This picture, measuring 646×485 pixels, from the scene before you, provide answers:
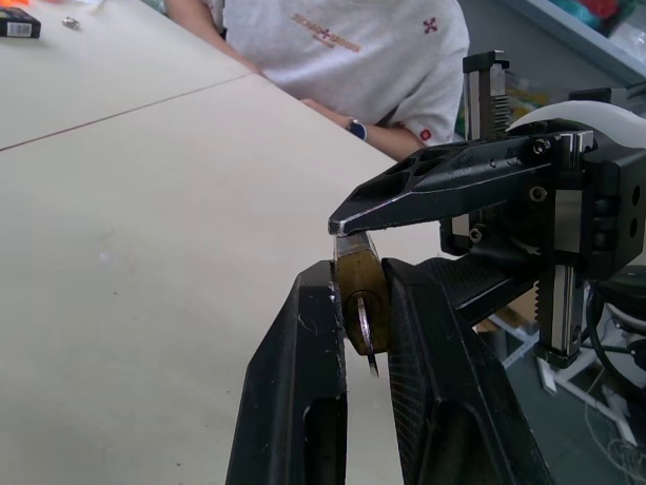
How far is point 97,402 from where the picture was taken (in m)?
0.16

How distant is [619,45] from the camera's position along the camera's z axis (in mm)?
1185

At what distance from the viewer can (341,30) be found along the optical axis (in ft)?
2.27

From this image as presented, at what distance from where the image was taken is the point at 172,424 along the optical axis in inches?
6.59

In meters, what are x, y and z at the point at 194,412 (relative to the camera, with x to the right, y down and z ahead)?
(-0.055, 0.074, 0.176)

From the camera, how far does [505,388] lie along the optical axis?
0.06m

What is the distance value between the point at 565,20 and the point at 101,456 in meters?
1.47

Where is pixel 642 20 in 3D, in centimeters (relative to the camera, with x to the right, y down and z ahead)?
(90.9, -63.4, 116.1)

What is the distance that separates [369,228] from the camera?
0.322 ft

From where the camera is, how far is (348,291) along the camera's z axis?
3.57 inches

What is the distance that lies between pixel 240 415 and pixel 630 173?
0.402 feet

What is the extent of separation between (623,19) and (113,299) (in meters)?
1.52

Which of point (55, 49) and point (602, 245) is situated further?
point (55, 49)

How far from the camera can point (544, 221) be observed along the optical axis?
0.13m

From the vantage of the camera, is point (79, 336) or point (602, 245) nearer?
point (602, 245)

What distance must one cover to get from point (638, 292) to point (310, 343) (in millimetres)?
236

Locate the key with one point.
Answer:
[364,335]

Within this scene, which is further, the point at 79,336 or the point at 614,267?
the point at 79,336
